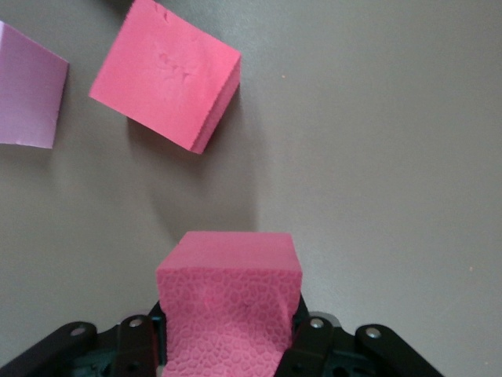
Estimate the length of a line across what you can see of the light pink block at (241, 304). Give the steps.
True size ~ 5.6 cm
Endpoints: (161, 304), (297, 304)
Size in the image = 297 - 161 = 136 px
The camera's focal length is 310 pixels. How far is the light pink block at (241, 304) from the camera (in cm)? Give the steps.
Distance = focal length * true size / size in the image = 310 * 5.6 / 136 = 12.8 cm
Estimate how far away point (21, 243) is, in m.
0.226
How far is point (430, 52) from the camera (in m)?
0.226
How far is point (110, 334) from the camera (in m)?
0.116
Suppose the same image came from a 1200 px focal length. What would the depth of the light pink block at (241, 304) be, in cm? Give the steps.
Distance = focal length * true size / size in the image = 1200 * 5.6 / 136 = 49.4 cm
